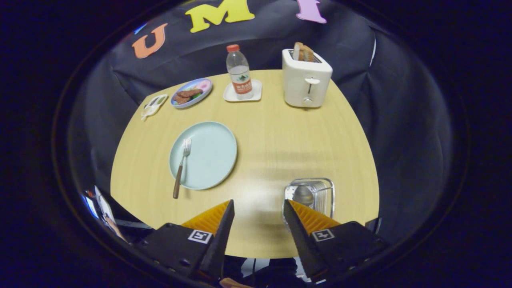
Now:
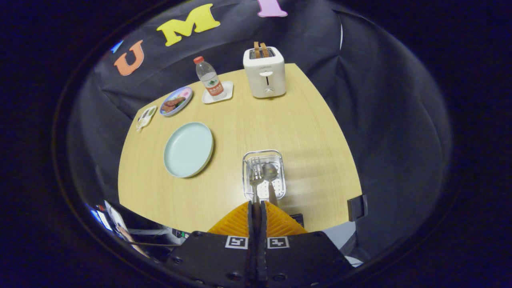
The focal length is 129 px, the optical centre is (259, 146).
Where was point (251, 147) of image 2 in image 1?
[281, 163]
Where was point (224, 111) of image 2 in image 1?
[250, 113]
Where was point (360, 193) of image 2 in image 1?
[376, 216]
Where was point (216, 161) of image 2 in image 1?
[238, 174]
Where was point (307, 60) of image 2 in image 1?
[336, 72]
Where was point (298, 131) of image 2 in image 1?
[333, 151]
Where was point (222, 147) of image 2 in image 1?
[246, 158]
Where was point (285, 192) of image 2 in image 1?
hidden
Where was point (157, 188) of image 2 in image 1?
[157, 193]
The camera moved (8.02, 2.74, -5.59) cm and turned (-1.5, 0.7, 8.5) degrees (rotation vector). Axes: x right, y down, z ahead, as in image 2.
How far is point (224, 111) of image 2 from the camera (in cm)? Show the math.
Match in image 1: (250, 113)
Lens distortion: too large to triangulate
Depth by eye ≈ 44.8 cm
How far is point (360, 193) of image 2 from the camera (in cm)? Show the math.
Match in image 1: (376, 216)
Lens distortion: too large to triangulate
Depth by eye ≈ 23.8 cm
